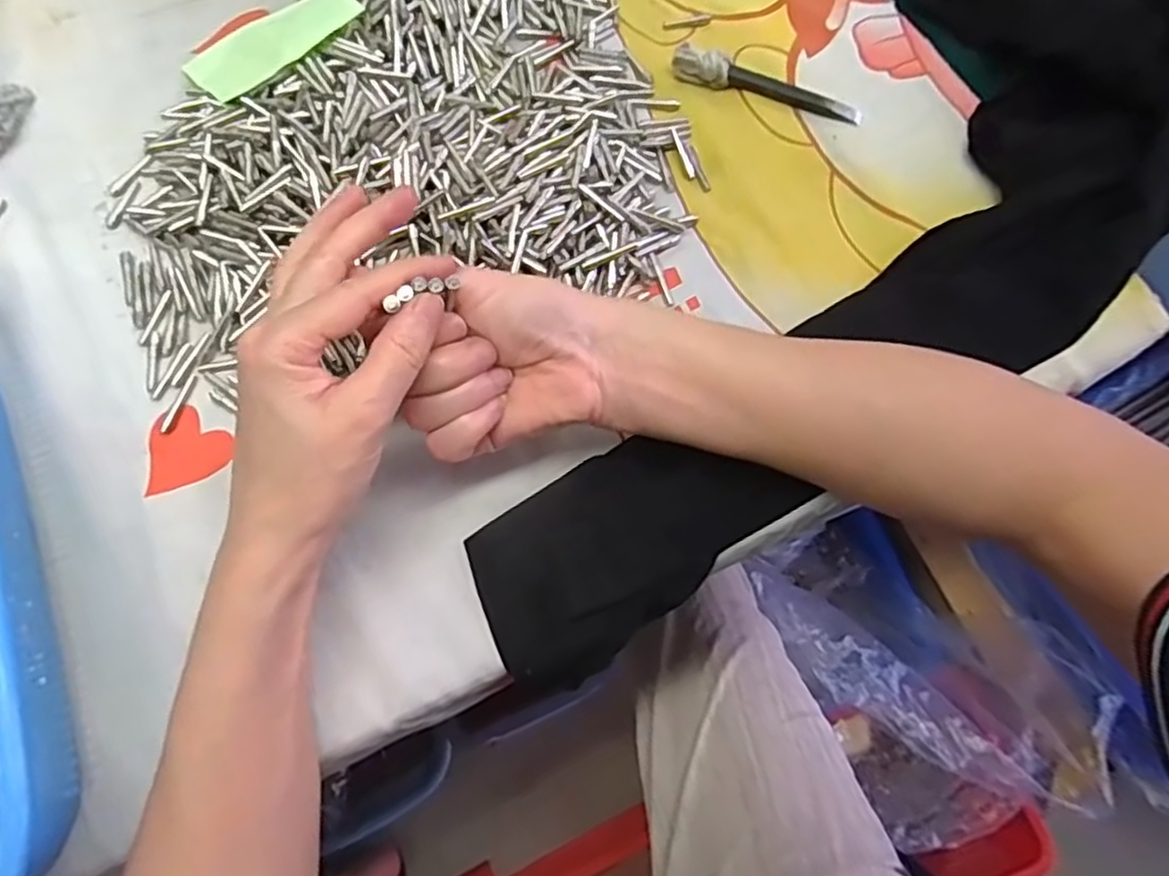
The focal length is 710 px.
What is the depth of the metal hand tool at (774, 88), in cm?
39.8
